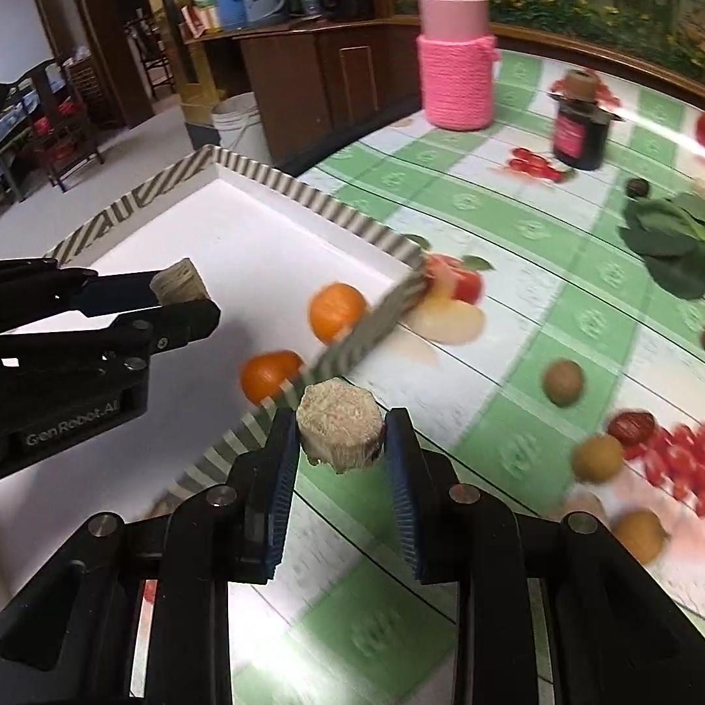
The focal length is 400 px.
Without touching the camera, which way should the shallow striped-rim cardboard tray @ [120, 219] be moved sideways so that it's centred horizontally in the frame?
right
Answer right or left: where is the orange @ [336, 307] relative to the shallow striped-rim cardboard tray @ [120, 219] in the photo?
right
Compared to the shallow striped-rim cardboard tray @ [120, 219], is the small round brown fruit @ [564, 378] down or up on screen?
down
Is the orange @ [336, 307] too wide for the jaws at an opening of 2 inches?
no
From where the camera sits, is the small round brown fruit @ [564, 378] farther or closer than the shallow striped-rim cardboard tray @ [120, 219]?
closer
